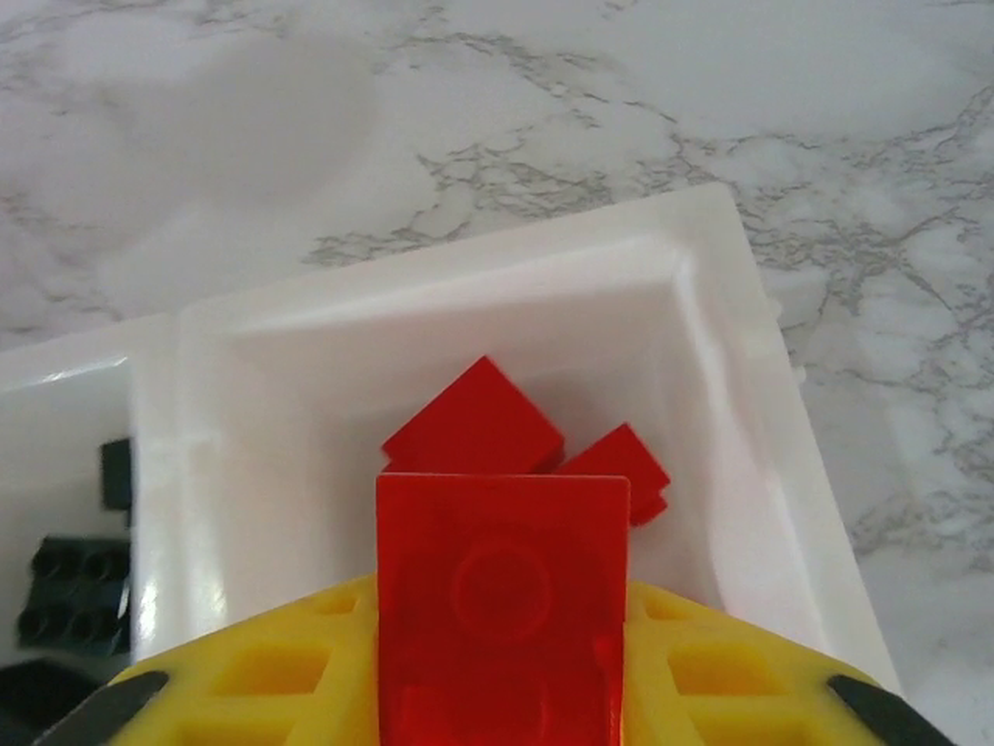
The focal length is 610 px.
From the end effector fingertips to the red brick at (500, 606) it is 22 mm.
